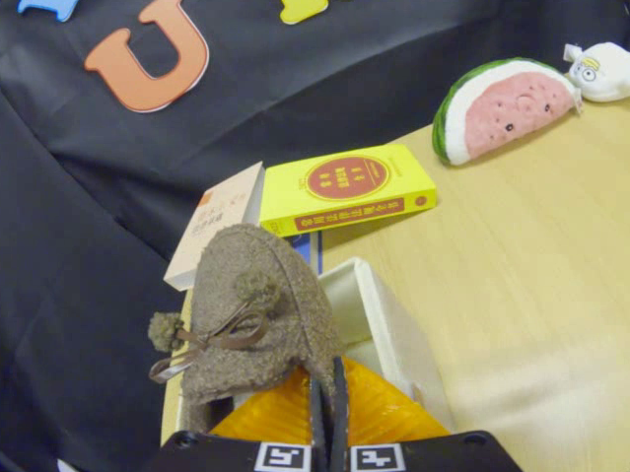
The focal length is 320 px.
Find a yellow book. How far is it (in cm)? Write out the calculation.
Pixel: (365, 183)
Endpoints: (262, 204), (425, 173)
Span in the image = √((425 − 262)² + (204 − 173)²) = 166 px
Physical span ≈ 26.2 cm
Distance from the camera = focal length × physical span ÷ span in the image = 320 × 26.2 ÷ 166 = 50.5 cm
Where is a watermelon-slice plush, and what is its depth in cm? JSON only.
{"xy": [514, 95], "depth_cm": 43.0}
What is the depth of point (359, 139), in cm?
79.1
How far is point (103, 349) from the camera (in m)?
0.61
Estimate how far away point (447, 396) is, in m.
0.25
